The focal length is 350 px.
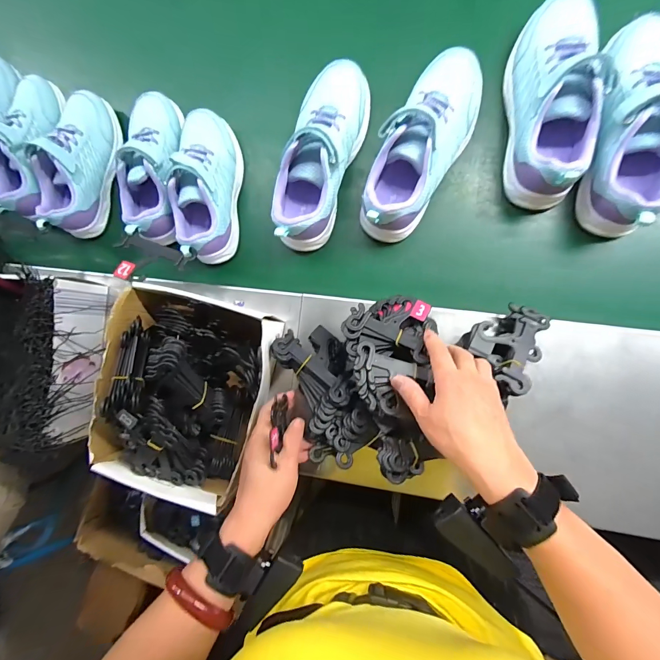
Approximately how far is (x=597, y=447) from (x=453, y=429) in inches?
9.90

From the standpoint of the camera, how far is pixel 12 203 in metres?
0.499

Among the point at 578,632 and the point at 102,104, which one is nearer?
the point at 578,632

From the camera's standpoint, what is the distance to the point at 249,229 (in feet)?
1.680

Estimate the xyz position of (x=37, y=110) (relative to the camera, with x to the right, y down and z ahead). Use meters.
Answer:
(-0.418, -0.313, 0.502)

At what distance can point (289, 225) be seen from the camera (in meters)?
0.424

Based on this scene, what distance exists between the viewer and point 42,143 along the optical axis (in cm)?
46.3

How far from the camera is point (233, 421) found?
0.453 m

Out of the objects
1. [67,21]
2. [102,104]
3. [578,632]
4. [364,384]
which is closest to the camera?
[578,632]

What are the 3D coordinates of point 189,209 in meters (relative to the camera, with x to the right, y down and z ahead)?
(-0.195, -0.166, 0.486)

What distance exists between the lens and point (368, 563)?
0.416 metres

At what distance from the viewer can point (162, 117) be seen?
48.2 centimetres

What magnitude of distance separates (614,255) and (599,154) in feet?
0.466

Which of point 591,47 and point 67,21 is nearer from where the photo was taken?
point 591,47

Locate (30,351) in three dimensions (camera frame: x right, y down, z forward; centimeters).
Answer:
(-35.1, 2.5, 41.1)

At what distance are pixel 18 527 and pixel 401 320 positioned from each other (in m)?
1.048

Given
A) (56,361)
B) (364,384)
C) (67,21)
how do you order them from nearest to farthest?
1. (364,384)
2. (56,361)
3. (67,21)

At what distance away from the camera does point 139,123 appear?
482 millimetres

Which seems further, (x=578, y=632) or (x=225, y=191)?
(x=225, y=191)

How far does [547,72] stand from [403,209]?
0.711 feet

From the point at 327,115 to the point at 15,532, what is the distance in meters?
1.128

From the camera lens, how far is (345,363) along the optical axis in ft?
1.470

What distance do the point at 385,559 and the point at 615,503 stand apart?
295 mm
